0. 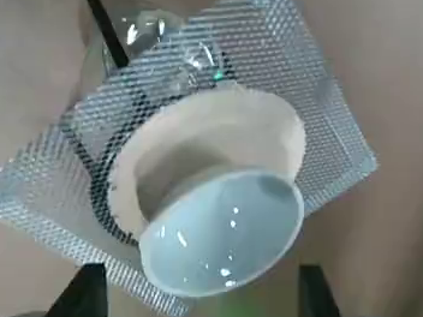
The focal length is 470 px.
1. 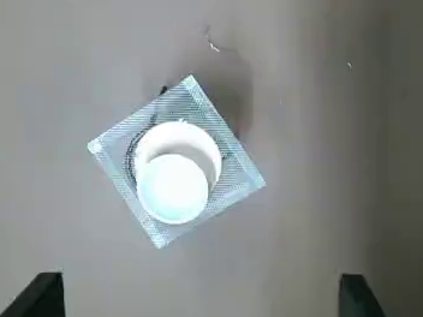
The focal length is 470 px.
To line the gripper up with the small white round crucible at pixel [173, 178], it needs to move 4.7 cm left.
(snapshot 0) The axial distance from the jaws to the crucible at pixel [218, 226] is 2.0 cm.
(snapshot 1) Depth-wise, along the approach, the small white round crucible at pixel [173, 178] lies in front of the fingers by 27.0 cm.
